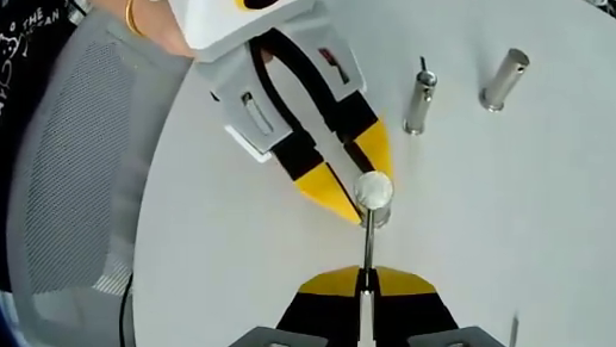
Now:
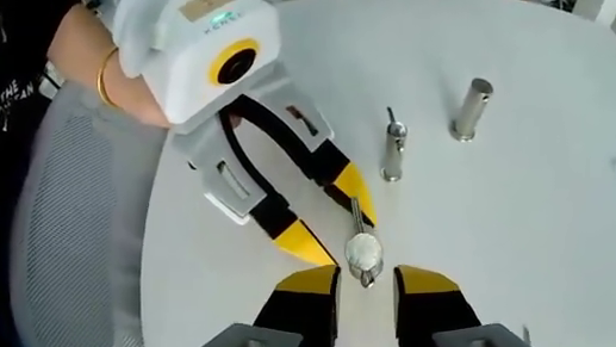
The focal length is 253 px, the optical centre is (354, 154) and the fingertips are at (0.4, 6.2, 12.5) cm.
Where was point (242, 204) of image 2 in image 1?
[264, 140]
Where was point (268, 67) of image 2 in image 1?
[306, 3]
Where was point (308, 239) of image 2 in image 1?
[332, 184]
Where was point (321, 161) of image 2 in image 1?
[346, 114]
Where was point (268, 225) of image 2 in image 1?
[290, 165]
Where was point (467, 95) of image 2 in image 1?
[502, 64]
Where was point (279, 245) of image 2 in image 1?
[300, 187]
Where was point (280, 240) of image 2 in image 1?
[302, 182]
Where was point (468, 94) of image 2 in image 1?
[503, 64]
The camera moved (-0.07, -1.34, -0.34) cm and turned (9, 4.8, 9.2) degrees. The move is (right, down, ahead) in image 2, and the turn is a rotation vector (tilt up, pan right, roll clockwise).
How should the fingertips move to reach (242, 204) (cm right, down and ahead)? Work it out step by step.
Match in image 1: (264, 140)
Lens distortion: too large to triangulate
Depth ~ 13.1 cm
Right of the camera ~ -6.3 cm
Down from the camera ~ 2.8 cm
From the fingertips = (right, down, depth) - fingertips = (-6.3, 2.8, 13.1) - (0.4, 6.2, 12.5) = (-6.7, -3.4, 0.6) cm
Between the fingers? no
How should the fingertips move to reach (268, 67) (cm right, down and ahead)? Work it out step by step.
Match in image 1: (306, 3)
Lens distortion: too large to triangulate
Depth ~ 13.9 cm
Right of the camera ~ -5.1 cm
Down from the camera ~ -5.2 cm
From the fingertips = (right, down, depth) - fingertips = (-5.1, -5.2, 13.9) - (0.4, 6.2, 12.5) = (-5.5, -11.4, 1.4) cm
Between the fingers? no
